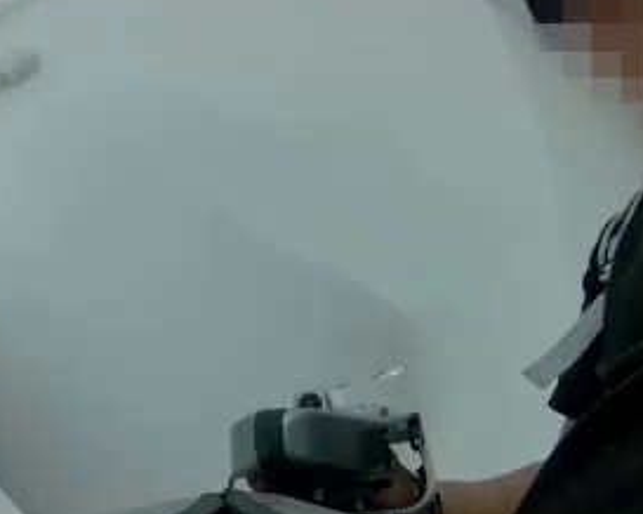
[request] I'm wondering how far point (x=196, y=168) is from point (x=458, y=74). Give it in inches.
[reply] 24.8 in
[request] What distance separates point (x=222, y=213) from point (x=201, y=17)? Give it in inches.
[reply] 21.6 in
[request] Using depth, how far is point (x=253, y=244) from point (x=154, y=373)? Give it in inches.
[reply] 9.5 in
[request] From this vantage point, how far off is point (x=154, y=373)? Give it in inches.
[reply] 16.8 in
